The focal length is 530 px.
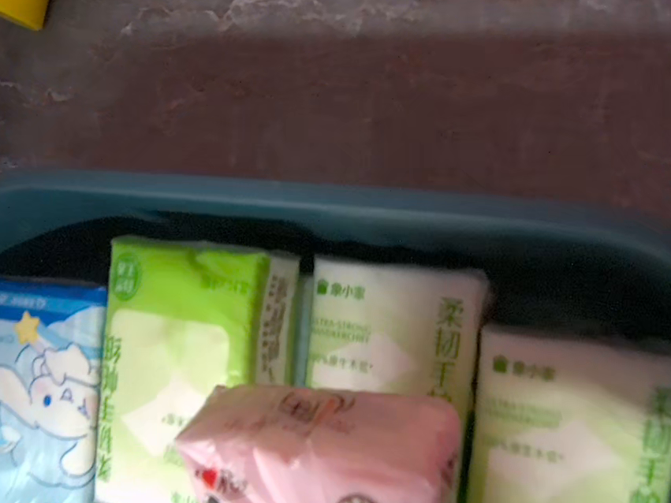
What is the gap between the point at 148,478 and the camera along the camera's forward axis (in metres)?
0.145

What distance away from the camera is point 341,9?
200mm

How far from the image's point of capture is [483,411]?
0.458 ft

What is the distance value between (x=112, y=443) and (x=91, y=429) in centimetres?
1.3

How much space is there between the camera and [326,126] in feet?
0.653

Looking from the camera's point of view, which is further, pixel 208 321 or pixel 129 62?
pixel 129 62

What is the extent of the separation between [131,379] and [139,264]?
0.099 feet

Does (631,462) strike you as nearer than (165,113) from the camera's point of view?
Yes

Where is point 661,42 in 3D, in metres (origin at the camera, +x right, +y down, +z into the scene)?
(0.096, -0.056, 0.158)

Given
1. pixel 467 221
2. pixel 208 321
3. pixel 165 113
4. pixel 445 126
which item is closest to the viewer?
pixel 467 221

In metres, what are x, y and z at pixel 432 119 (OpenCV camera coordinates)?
(0.033, -0.040, 0.184)

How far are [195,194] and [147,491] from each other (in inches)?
3.04

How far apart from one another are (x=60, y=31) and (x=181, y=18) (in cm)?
6.3

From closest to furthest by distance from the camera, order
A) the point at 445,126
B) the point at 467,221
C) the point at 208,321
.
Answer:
the point at 467,221 → the point at 208,321 → the point at 445,126

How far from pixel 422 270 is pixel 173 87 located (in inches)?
5.22

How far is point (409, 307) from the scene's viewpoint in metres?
0.150

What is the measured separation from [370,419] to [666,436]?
8.4cm

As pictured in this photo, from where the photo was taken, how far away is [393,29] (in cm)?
19.2

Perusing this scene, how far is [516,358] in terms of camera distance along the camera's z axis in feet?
0.449

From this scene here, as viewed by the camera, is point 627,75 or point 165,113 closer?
point 627,75

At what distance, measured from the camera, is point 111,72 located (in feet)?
0.787

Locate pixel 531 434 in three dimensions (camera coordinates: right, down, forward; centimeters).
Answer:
(5.2, 4.6, 13.3)

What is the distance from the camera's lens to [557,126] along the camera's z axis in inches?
6.62
